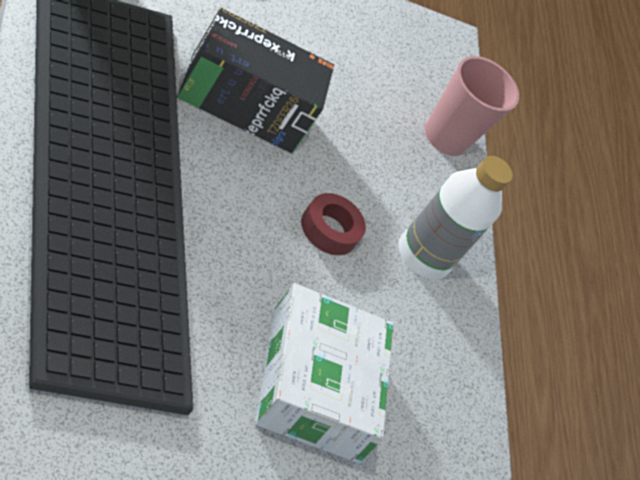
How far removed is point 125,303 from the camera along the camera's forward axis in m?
1.272

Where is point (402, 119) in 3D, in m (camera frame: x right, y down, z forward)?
(0.082, -0.120, 1.589)

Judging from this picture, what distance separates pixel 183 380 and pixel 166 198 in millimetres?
182

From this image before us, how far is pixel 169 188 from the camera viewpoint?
136.6 centimetres

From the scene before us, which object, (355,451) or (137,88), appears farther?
(137,88)

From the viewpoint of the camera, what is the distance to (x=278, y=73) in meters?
1.441

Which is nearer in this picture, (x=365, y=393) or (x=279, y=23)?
(x=365, y=393)

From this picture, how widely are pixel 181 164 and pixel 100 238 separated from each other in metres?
0.144

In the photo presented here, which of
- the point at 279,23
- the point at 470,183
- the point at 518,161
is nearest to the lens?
the point at 470,183

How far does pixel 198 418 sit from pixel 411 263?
29.8 centimetres

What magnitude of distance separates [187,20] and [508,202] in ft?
4.020

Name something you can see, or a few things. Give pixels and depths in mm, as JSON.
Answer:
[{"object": "bottle", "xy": [455, 219], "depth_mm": 1412}]

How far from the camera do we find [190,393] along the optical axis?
4.105ft

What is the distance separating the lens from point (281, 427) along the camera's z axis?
127.8cm

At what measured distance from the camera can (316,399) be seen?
1.268 metres

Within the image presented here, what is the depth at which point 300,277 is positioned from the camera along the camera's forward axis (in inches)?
55.05

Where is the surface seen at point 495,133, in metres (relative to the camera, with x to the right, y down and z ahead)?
(0.304, -0.184, 2.758)

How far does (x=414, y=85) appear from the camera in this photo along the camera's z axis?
1.630 metres
